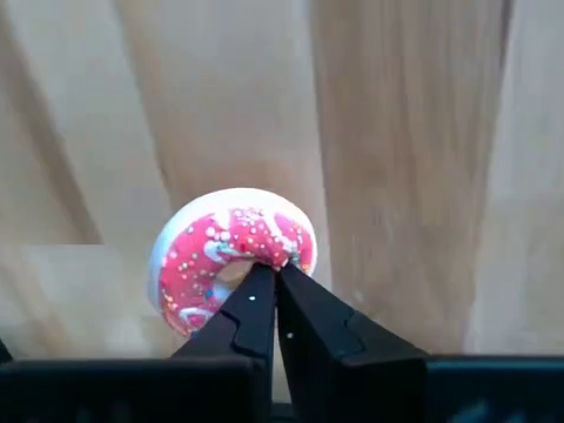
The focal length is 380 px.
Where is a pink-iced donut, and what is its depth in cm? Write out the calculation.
Position in the image: (240, 225)
Edges: (150, 288), (302, 212)
Apparent size = √((302 − 150)² + (288 − 212)²) = 170 px
True size ≈ 4.9 cm
Depth = focal length × true size ÷ apparent size = 380 × 4.9 ÷ 170 = 11.0 cm
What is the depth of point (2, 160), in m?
0.144
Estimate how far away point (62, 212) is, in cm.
14.9
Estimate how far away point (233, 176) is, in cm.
12.2
